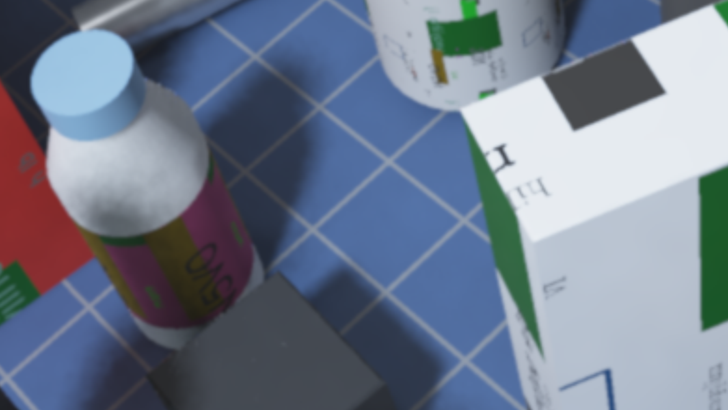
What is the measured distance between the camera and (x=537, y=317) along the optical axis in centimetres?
36.3

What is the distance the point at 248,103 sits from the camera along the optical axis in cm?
57.2

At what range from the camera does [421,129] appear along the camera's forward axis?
552mm

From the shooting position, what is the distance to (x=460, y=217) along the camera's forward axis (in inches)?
20.87
